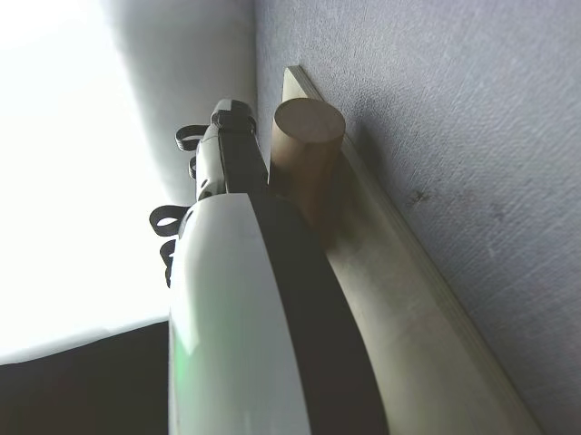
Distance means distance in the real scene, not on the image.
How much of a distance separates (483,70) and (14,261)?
480mm

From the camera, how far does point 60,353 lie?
1.493 ft

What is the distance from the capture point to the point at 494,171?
66mm

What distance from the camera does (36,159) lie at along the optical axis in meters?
0.27

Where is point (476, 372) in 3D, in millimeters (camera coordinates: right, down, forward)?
(51, 38, 82)

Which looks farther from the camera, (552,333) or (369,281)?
(369,281)

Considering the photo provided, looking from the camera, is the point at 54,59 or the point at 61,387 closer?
the point at 54,59

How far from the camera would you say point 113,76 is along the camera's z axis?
0.24 meters

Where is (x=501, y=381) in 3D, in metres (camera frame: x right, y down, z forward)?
(0.055, 0.039, 0.076)

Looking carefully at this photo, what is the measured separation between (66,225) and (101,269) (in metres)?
0.09

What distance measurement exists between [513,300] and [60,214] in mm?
410

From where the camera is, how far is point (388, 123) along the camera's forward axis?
0.328 ft

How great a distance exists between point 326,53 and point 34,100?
260mm

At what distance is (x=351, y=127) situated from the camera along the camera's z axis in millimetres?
124

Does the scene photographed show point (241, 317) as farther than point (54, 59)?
No

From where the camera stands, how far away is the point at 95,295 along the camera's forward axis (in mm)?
421

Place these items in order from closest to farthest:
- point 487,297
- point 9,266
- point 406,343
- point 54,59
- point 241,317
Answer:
point 241,317, point 487,297, point 406,343, point 54,59, point 9,266

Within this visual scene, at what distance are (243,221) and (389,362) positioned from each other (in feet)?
0.31

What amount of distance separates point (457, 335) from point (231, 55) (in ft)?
0.93

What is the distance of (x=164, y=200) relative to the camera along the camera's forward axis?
13.68 inches

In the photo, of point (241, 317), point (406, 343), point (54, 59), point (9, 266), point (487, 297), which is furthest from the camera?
point (9, 266)

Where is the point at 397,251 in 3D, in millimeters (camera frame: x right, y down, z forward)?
(35, 4, 105)

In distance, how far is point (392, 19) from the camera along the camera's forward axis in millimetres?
86
